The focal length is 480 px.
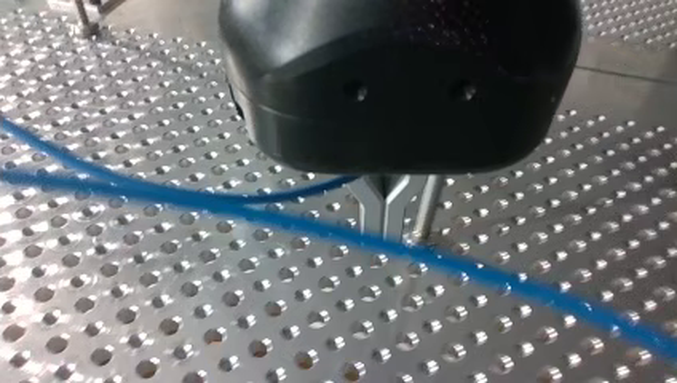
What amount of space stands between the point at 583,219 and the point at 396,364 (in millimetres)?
143

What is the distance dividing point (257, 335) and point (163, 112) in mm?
176

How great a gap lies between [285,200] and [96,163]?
111 millimetres

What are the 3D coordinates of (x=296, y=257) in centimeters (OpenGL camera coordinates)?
(-2.3, -2.7, -23.9)

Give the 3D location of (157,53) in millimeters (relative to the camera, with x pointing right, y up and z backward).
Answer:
(-139, 112, -365)

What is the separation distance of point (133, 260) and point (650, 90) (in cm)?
38.5

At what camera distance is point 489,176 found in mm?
291

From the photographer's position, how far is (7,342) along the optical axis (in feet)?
0.65

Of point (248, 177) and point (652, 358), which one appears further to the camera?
point (248, 177)

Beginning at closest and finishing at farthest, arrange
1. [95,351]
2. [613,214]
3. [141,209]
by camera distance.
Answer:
[95,351] < [141,209] < [613,214]

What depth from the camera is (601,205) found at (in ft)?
0.92

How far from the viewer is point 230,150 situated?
29.6 cm

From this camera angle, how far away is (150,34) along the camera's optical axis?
385mm

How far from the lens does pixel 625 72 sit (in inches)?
15.43

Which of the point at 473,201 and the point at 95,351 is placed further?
the point at 473,201

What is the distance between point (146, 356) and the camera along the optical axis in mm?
199

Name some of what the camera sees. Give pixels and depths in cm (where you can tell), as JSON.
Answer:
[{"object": "perforated table", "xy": [198, 319], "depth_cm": 21.2}, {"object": "blue cable", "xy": [497, 276]}]

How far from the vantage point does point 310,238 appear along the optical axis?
249 mm
